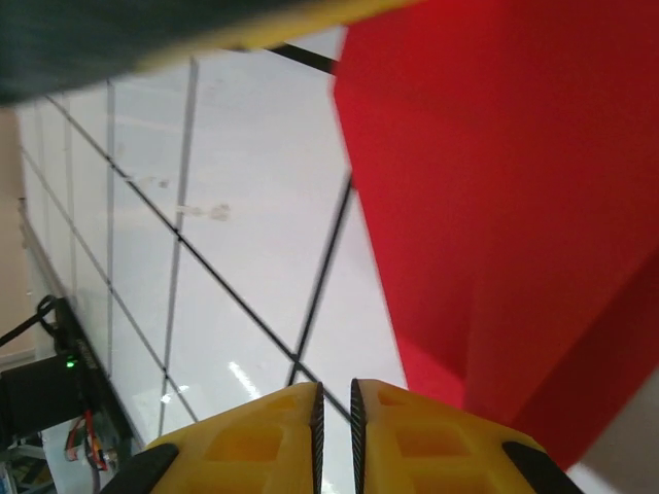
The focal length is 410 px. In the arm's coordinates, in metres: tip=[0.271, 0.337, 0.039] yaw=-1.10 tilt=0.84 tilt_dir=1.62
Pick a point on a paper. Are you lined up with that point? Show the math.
Paper: pixel (505, 206)
Where the gripper would land if it went straight down: (410, 362)
Gap right in the image ≈ 0.025 m
Gap up in the image ≈ 0.043 m
Image right, in the arm's axes = (cos(yaw), sin(yaw)) = (cos(-1.10), sin(-1.10)) = (0.454, -0.891)
Image up, in the arm's axes = (-sin(yaw), cos(yaw)) = (0.891, 0.454)
Move = gap right × image right + gap up × image up = 0.025 × (0.454, -0.891) + 0.043 × (0.891, 0.454) = (0.050, -0.003) m
New position = tip + move = (0.271, 0.337) + (0.050, -0.003) = (0.321, 0.334) m
Distance to move = √(0.050² + (-0.003)²) = 0.050 m
Lined up (within 0.02 m)? 0.050 ≥ 0.02, so no
